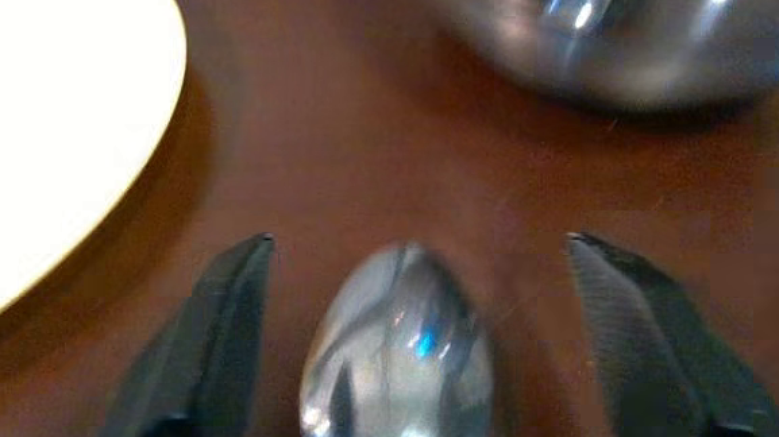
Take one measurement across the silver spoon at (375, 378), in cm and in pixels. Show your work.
True span: about 3.5 cm
Edges: (303, 378), (492, 378)
Span in the image = 492 - 303 = 189 px
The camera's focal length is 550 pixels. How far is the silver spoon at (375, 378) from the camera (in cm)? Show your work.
Depth = focal length * true span / span in the image = 550 * 3.5 / 189 = 10.2 cm
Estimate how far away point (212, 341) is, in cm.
7.3
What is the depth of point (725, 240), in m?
0.13
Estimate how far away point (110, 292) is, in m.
0.13
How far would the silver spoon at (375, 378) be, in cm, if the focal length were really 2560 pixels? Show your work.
Depth = focal length * true span / span in the image = 2560 * 3.5 / 189 = 47.4 cm
